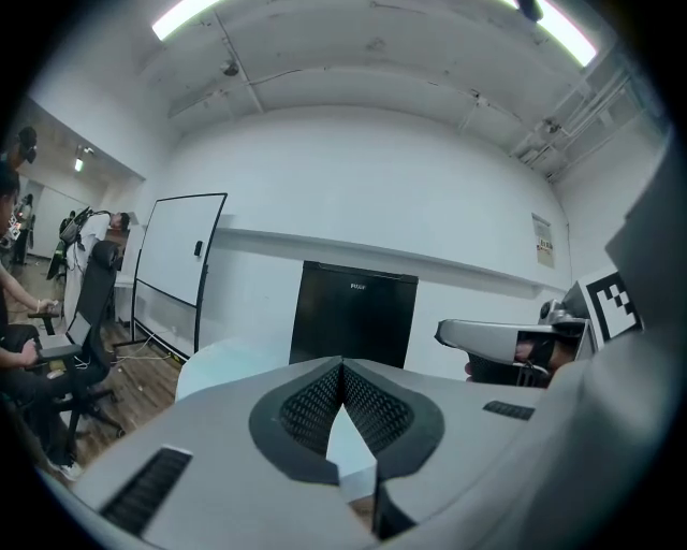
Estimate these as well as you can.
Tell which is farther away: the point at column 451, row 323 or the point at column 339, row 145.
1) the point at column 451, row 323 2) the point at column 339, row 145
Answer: 2
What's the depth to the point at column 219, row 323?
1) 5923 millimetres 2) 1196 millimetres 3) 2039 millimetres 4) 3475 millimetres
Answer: 2
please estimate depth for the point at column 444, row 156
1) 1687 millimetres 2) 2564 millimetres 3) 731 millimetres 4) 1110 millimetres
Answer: 4
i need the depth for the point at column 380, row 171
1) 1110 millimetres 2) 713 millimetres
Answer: 1
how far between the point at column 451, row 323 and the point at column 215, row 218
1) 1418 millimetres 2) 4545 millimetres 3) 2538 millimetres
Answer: 1
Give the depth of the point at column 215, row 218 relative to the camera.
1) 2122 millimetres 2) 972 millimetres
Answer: 2
